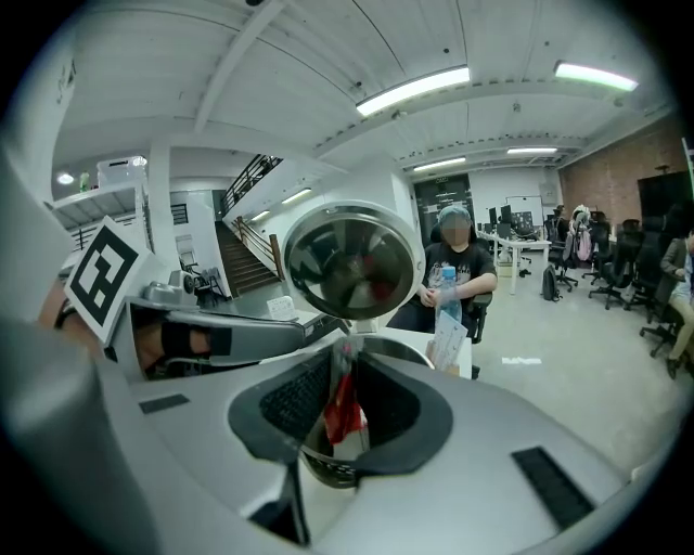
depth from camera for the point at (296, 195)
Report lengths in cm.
411.4 cm
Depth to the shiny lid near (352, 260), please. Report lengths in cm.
13.3 cm
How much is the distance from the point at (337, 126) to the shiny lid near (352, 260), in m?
2.993 m
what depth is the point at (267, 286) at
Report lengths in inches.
159.3 in
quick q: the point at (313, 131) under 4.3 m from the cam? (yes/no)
yes
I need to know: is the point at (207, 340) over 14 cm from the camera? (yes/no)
no
